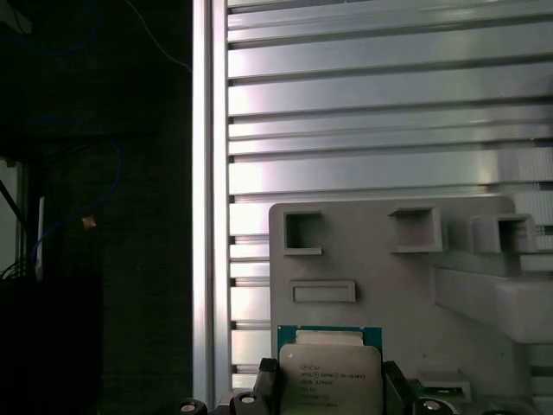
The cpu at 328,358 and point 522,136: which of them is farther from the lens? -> Point 522,136.
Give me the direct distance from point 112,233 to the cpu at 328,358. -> Approx. 132.9 cm.
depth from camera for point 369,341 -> Approx. 15.7 cm.
